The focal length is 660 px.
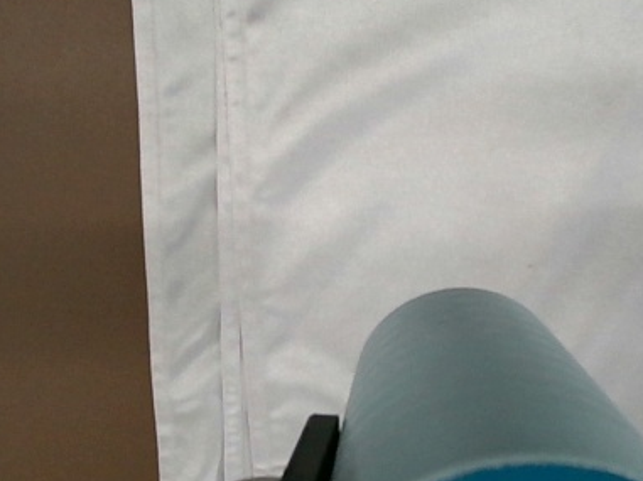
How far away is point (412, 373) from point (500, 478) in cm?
6.4

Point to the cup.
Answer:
(512, 470)

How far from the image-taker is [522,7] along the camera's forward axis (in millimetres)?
322

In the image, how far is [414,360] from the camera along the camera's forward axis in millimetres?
152

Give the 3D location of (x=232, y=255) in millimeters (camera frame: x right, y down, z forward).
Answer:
(-48, 8, 367)

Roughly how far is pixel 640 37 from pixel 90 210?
1.009ft

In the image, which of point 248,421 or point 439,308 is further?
point 248,421

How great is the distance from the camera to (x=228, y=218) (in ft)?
1.185

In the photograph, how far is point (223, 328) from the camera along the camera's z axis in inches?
14.85

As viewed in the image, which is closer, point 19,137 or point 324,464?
point 324,464

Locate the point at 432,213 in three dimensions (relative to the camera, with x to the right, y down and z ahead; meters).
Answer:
(0.061, -0.015, 0.353)

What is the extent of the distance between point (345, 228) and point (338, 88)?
0.246 feet

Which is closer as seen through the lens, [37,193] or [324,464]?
[324,464]

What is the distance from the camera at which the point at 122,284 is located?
37.9cm

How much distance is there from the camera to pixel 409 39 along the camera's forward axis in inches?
13.04

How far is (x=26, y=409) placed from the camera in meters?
0.404

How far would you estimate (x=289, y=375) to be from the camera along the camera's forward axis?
0.382 m

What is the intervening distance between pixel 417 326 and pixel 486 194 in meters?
0.195
